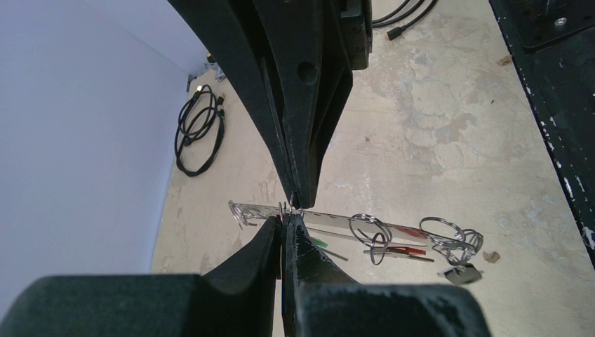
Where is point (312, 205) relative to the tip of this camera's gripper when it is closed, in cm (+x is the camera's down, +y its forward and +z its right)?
(-0.6, 1.7, 1.4)

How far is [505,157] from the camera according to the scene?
0.32m

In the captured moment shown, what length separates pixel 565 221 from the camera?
26.8 centimetres

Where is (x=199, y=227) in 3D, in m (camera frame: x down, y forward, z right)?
(0.110, 0.591, -0.202)

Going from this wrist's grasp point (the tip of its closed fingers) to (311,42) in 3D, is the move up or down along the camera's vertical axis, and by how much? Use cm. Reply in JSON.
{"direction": "up", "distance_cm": 6.9}

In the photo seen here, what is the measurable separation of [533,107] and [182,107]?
28.90 inches

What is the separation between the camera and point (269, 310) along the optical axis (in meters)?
0.08

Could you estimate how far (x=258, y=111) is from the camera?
132 mm

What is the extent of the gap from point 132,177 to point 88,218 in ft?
0.42

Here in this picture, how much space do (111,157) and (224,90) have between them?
297 millimetres

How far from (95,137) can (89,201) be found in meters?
0.14

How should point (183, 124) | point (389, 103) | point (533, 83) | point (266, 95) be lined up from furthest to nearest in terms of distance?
point (183, 124) > point (389, 103) > point (533, 83) > point (266, 95)

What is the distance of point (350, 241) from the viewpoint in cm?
38.8

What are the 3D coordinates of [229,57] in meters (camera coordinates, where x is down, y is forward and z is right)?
(-0.043, 0.115, -0.028)

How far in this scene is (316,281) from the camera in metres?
0.07

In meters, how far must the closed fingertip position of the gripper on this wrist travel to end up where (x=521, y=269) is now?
0.25

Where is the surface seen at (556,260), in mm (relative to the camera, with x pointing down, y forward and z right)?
(78, 263, 225)

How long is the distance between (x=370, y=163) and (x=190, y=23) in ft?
1.11

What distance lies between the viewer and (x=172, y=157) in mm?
770

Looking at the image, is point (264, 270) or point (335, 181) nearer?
point (264, 270)

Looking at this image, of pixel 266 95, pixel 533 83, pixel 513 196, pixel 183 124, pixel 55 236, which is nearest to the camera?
pixel 266 95

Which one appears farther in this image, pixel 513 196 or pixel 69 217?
pixel 69 217

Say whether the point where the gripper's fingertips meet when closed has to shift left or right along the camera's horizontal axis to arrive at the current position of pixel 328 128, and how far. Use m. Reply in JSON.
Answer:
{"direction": "right", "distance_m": 0.022}

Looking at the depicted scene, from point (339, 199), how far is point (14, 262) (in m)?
0.56

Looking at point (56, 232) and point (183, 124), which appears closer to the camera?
point (56, 232)

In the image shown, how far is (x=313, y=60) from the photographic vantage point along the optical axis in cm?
11.1

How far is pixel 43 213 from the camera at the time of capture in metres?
0.55
